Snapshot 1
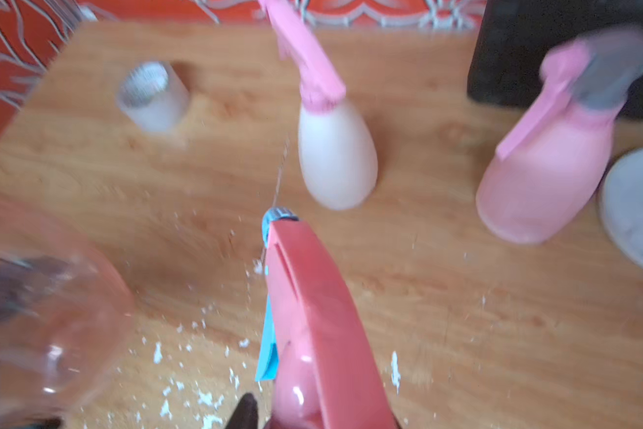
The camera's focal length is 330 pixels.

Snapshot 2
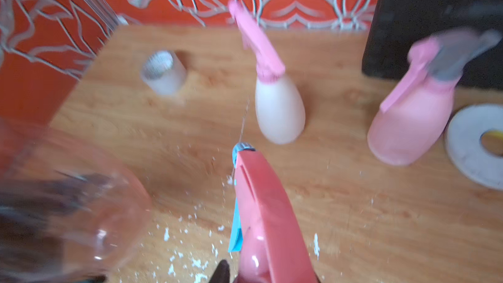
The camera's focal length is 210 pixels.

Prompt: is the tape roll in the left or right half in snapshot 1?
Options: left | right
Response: left

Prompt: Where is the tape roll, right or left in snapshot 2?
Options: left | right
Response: left

